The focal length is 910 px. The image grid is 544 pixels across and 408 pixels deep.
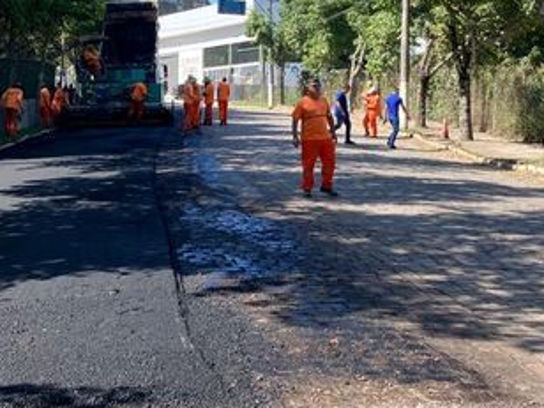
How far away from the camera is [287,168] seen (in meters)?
17.1

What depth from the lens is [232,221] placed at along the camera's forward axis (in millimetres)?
10726

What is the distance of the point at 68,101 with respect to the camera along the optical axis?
103ft

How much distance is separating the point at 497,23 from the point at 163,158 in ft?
33.4

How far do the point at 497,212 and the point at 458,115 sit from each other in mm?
20878

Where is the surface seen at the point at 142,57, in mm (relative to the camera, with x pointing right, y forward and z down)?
(-4273, 29452, -4831)

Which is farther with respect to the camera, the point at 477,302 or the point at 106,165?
the point at 106,165

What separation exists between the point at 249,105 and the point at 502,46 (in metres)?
44.3

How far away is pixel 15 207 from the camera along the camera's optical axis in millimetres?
11389

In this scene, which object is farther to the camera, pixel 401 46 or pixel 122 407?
pixel 401 46

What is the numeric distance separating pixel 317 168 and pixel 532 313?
392 inches

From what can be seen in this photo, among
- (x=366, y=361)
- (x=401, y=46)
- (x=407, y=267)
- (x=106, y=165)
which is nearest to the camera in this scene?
(x=366, y=361)

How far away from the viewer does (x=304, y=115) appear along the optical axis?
13.1 m

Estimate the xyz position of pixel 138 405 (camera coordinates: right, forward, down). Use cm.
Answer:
(-70, 474, 106)

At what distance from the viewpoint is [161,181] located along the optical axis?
14.6m

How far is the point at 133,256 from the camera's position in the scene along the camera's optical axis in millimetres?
8410

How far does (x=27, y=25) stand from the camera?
97.0 feet

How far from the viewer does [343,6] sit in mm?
44844

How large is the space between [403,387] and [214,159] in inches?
543

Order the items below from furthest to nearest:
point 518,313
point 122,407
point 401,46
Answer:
point 401,46 > point 518,313 > point 122,407

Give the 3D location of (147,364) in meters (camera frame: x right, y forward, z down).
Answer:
(-0.74, 5.35, 0.95)

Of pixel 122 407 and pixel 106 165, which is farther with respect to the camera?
pixel 106 165

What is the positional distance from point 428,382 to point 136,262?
11.6ft
